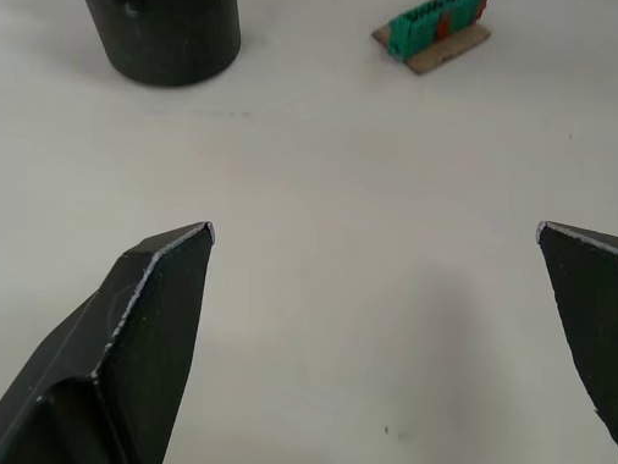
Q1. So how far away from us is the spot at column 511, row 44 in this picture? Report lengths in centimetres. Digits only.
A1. 18.2

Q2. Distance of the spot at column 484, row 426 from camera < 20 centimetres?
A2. yes

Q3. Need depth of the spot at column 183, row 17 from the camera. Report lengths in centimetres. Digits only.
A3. 14.9

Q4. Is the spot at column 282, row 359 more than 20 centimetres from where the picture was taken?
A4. no

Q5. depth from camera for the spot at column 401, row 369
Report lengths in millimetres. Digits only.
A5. 116

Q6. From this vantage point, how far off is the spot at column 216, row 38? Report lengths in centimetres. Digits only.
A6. 16.2

